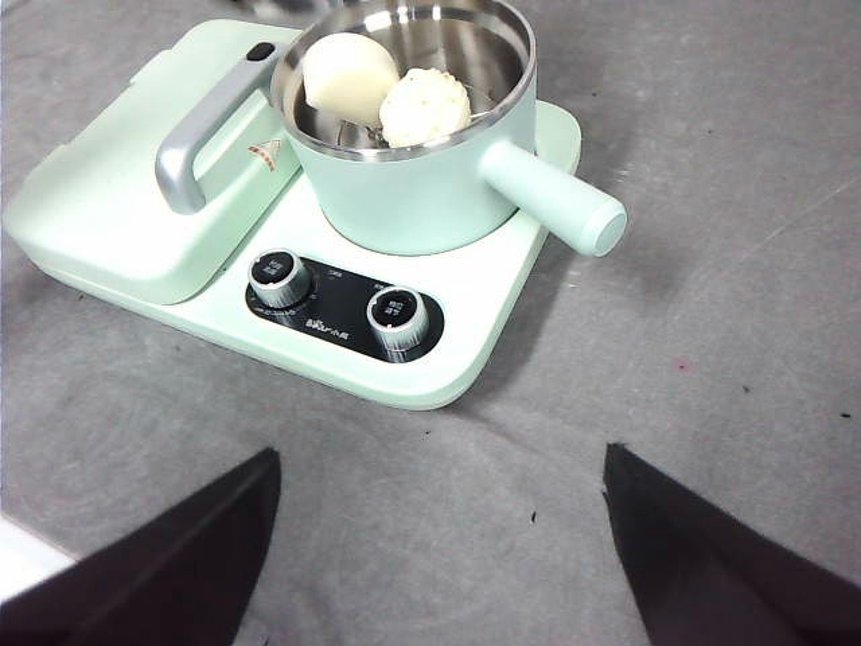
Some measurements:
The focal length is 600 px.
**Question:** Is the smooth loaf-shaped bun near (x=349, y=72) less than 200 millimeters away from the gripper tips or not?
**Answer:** No.

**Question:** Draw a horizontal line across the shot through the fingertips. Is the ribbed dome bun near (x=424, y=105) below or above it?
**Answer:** The ribbed dome bun near (x=424, y=105) appears above the fingertips in the shot.

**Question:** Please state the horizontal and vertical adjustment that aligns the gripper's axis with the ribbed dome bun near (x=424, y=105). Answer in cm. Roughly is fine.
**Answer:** In the gripper's frame, pointing the fingers straight at the ribbed dome bun near (x=424, y=105) calls for a shift of 1 centimeter left and 6 centimeters up.

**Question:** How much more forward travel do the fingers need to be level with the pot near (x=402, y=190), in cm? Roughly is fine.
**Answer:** 23 centimeters from the fingertips.

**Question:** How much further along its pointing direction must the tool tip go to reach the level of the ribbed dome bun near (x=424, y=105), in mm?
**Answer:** About 261 millimeters.

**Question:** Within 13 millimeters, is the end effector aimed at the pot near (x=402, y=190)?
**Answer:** No.

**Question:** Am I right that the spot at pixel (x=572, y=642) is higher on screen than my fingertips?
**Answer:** No.

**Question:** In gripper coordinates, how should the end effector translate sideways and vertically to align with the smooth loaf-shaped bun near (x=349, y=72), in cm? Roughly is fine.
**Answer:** It's 6 centimeters left and 8 centimeters up in the gripper's frame.

